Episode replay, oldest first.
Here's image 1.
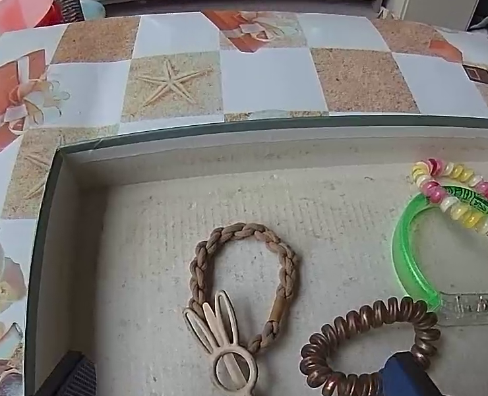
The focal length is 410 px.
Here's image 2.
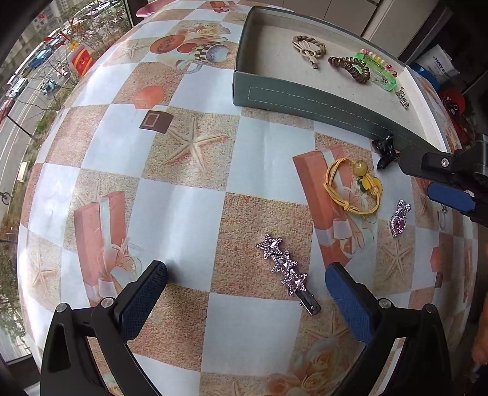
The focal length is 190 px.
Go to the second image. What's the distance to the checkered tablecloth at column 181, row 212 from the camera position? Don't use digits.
one hundred nineteen millimetres
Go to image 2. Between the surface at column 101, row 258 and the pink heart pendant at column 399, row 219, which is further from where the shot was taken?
the pink heart pendant at column 399, row 219
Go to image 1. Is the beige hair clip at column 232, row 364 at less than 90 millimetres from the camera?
nope
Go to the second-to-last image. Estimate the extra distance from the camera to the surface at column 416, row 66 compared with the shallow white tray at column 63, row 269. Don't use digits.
one hundred seven millimetres
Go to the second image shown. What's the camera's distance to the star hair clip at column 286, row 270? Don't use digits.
one hundred ten millimetres
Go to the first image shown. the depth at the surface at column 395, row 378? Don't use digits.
ninety-five millimetres
